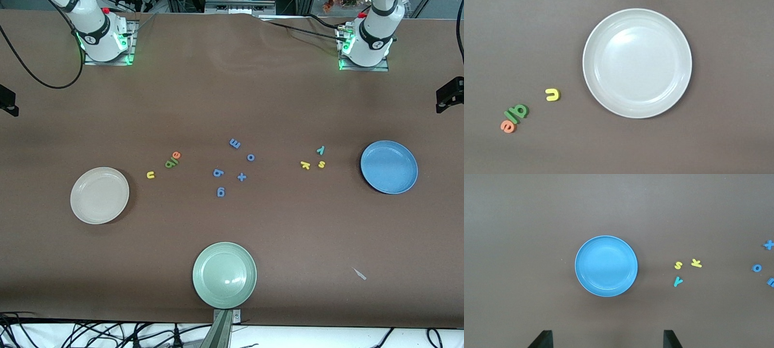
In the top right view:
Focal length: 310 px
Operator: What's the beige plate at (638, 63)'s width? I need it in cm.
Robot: 20
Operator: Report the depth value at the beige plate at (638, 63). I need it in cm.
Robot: 58
